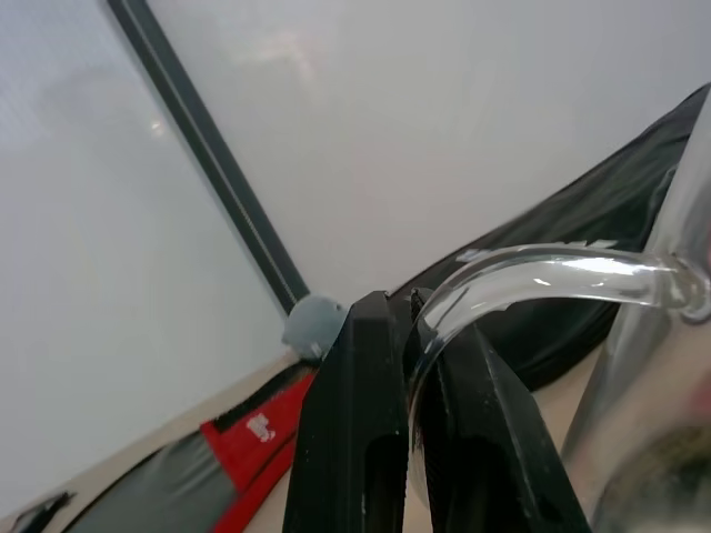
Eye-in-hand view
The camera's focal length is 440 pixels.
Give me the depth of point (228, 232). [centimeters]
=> It's about 73.6 centimeters away.
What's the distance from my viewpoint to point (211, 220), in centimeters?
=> I'd say 72.6 centimeters.
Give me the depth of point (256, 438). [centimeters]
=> Estimated at 35.1 centimeters.
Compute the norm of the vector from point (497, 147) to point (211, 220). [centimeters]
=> It's about 51.5 centimeters.
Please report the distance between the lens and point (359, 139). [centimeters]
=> I'd say 73.6 centimeters.
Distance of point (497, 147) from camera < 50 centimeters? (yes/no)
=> No
